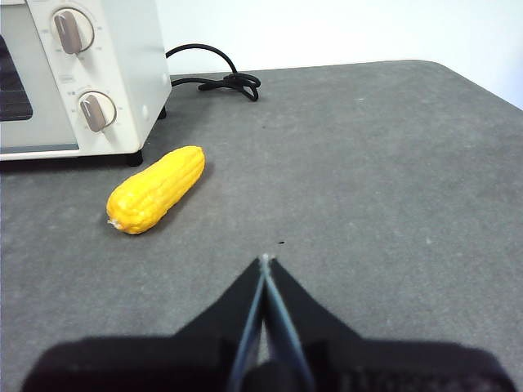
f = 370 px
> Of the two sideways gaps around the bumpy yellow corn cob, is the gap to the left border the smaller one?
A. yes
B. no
A.
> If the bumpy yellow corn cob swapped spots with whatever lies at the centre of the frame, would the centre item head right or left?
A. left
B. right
A.
